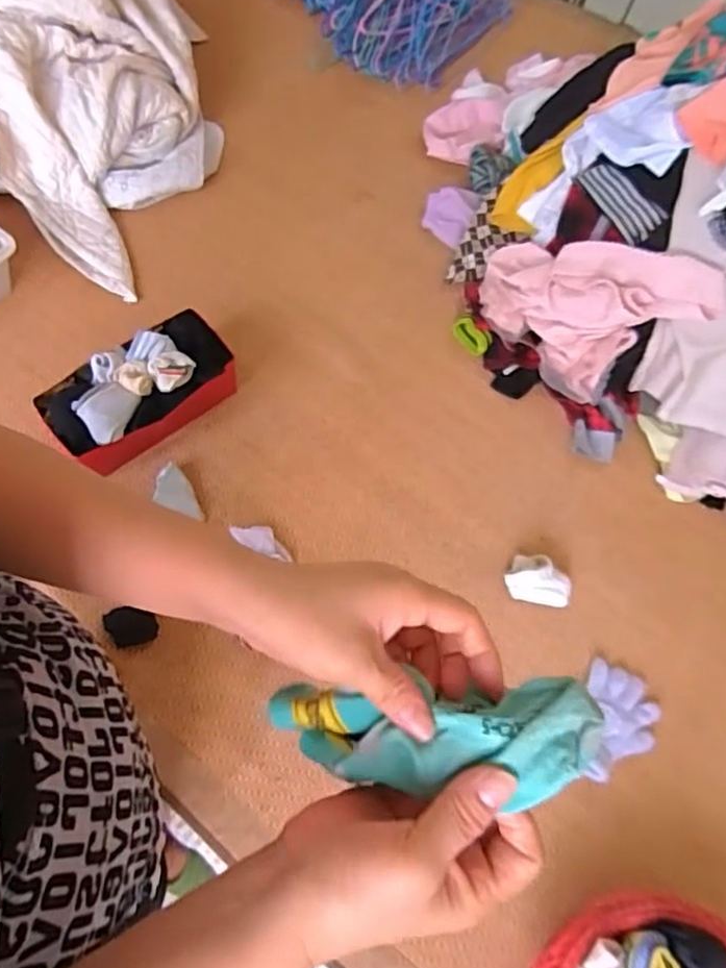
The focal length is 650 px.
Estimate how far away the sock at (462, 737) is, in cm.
32.9
